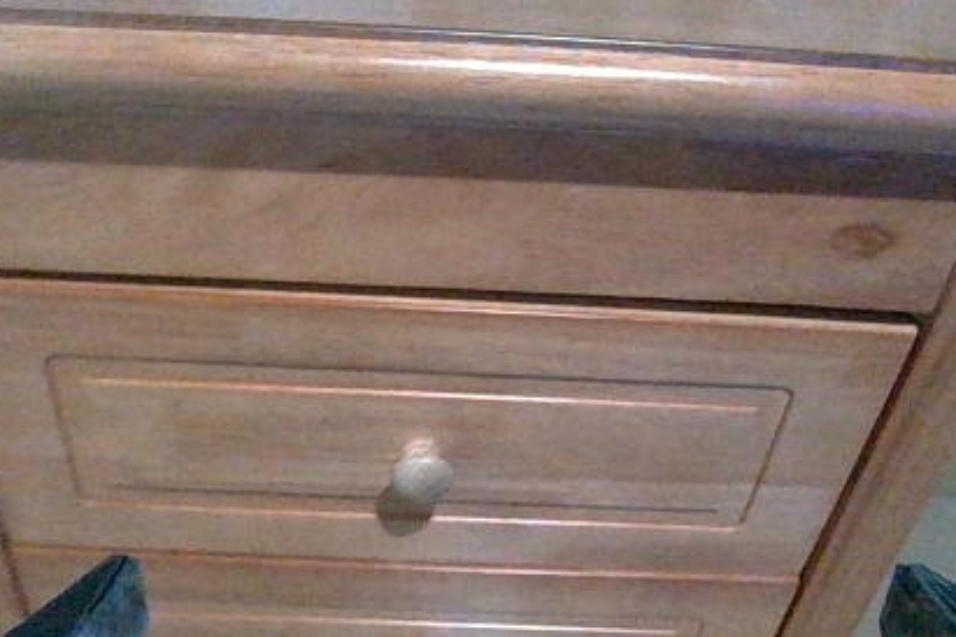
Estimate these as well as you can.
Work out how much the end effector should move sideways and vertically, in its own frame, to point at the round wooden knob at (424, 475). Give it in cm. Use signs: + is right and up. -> -1.0, -14.4
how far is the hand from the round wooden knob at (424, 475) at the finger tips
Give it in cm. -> 27.4
